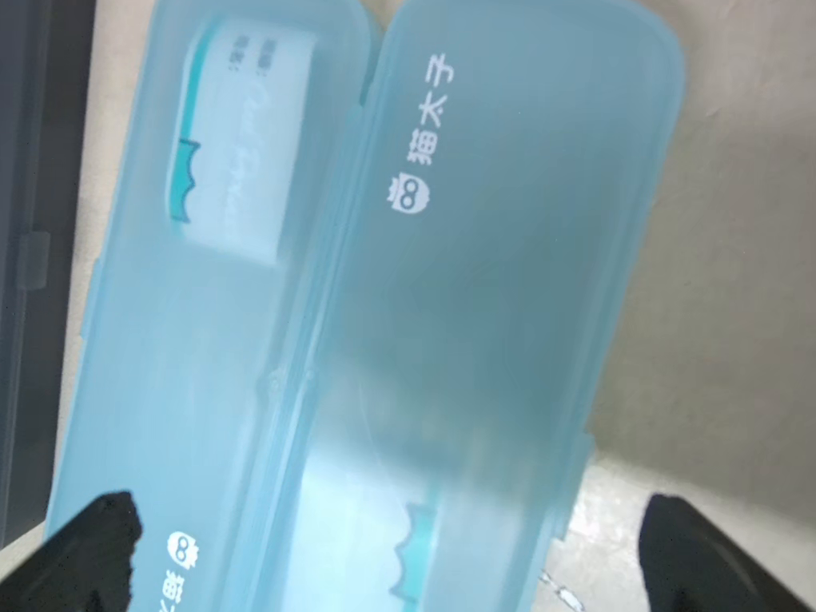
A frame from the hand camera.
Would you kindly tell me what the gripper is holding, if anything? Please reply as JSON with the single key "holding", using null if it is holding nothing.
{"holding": null}

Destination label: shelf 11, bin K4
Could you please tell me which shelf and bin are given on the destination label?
Shelf 11, bin K4

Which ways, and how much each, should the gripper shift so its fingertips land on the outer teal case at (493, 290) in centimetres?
right: 2.6 / up: 1.4 / forward: 5.3

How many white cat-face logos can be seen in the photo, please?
Two logos

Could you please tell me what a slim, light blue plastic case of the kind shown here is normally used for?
It is normally used for storing small items such as pens and pencils.

